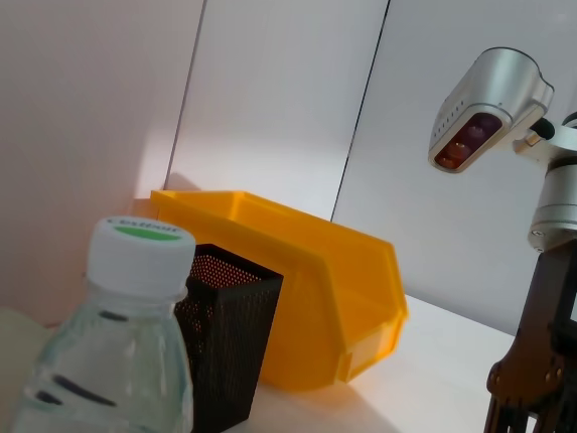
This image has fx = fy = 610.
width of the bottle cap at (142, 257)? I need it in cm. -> 3.0
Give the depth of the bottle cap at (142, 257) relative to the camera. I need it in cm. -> 18.2
